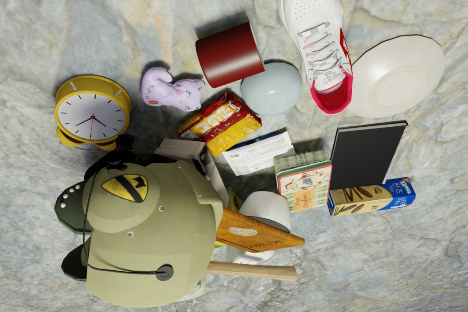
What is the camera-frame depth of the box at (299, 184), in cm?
88.0
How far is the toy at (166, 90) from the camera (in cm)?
64.8
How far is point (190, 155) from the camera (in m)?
0.735
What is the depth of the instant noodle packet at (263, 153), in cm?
81.9
